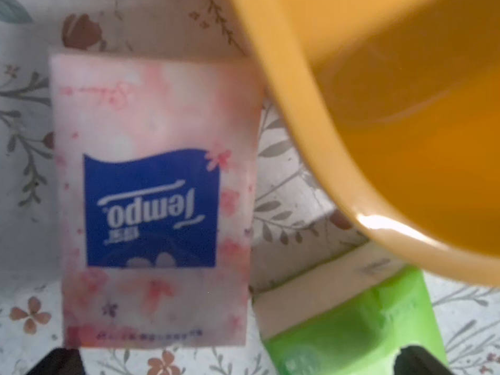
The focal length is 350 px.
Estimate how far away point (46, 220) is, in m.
0.11
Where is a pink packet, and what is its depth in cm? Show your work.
Location: (154, 124)
Edges: (156, 60), (156, 346)
Apparent span = 346 - 60 = 286 px
Actual span ~ 7.0 cm
Distance from the camera = focal length * actual span / apparent span = 350 * 7.0 / 286 = 8.6 cm
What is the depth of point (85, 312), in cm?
9.2
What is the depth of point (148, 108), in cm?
8.2
